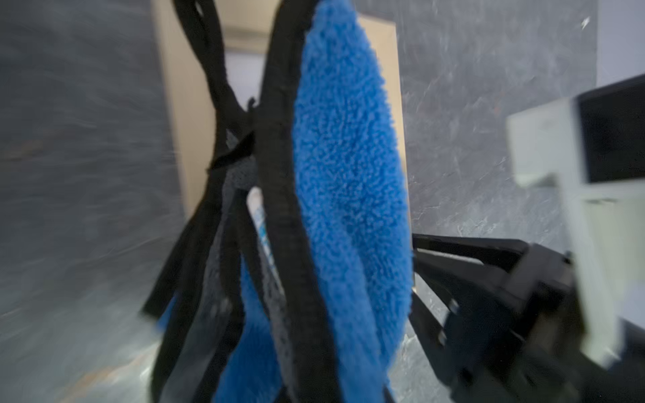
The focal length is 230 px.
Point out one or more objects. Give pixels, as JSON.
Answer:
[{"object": "cloth", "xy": [349, 174]}]

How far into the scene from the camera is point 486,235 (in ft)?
0.804

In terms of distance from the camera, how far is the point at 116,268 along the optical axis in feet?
0.367

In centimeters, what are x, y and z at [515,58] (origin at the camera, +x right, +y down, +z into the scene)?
(22.2, -15.2, 25.9)

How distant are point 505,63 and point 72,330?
40.5 centimetres

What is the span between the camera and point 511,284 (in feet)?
0.322

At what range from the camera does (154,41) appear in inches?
4.55

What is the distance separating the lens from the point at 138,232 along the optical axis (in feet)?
0.379

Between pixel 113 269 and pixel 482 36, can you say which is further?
pixel 482 36

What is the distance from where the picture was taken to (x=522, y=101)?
26.8 centimetres

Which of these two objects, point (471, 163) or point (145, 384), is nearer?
point (145, 384)

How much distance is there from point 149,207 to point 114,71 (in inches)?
2.51

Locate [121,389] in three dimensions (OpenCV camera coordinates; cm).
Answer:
(-10.2, 9.0, 11.4)

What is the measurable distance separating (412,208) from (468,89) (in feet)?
0.432

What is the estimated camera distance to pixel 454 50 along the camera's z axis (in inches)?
8.40

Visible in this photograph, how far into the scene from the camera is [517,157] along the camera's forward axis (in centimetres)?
9.0

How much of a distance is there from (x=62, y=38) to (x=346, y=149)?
143 mm

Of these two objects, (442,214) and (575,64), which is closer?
(442,214)
